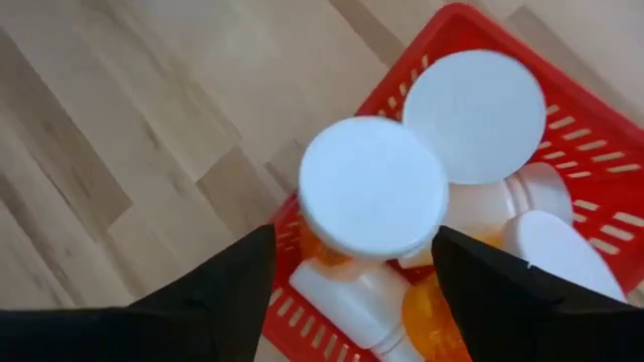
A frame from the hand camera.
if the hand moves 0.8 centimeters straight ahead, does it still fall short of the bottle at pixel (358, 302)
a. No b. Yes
b
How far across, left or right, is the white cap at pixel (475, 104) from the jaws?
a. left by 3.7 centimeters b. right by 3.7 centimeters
b
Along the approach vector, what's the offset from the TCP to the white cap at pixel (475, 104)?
1.1 centimeters
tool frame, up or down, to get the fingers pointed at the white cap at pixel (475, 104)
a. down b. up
b
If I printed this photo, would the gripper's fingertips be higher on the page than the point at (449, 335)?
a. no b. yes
b
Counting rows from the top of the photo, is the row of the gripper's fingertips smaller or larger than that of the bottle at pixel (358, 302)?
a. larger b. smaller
b
